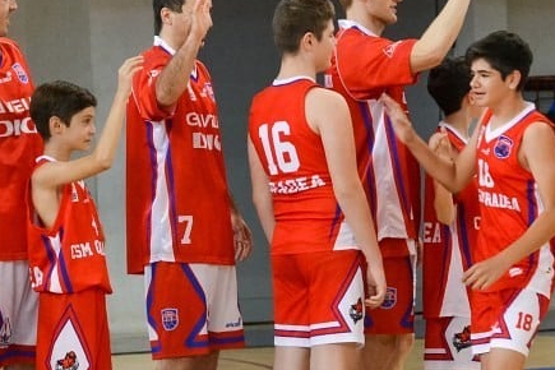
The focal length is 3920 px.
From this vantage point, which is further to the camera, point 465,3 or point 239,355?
point 239,355

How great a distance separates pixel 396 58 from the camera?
48.5 feet

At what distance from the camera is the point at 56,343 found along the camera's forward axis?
14327mm

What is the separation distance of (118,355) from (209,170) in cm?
1608

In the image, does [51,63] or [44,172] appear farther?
[51,63]

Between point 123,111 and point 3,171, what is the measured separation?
2.76 feet

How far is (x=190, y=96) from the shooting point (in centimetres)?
1550

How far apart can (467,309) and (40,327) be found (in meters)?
2.27

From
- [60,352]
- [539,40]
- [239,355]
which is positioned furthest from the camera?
[539,40]

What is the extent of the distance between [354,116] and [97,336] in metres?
1.67

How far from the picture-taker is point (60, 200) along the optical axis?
14583 millimetres

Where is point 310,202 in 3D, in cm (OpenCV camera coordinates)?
(13, 6, 1479)

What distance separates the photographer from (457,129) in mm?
16331

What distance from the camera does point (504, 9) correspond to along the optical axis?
36.5 metres

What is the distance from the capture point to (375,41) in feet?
49.9

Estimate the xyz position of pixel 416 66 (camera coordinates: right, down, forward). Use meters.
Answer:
(0.52, -0.44, 14.61)

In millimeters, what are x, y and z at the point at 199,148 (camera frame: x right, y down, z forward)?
(-309, -144, 15562)

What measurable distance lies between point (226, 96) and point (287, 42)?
21.2m

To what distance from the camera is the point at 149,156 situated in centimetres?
1561

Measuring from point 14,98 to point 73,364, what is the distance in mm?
1299

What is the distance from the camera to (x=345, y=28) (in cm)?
1561

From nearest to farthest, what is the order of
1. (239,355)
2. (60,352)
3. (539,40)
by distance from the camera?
(60,352)
(239,355)
(539,40)
